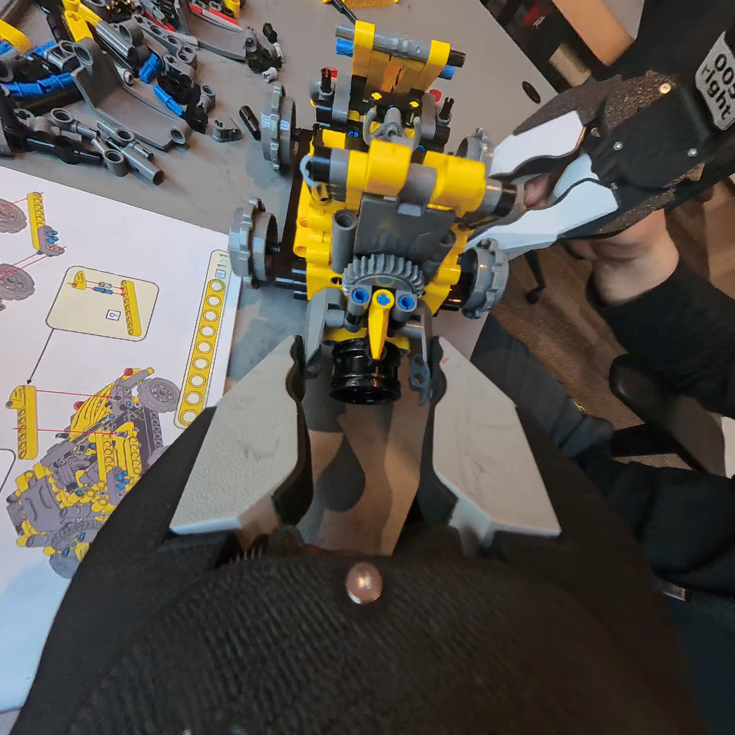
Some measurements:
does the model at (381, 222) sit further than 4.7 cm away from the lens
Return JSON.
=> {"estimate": true}
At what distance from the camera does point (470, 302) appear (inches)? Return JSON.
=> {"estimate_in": 5.9}
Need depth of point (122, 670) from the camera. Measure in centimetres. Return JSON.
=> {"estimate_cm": 4.1}
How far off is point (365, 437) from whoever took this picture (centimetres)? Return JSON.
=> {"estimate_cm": 16.4}
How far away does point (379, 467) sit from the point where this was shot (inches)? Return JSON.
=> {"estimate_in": 6.4}
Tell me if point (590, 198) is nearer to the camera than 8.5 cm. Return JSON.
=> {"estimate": false}
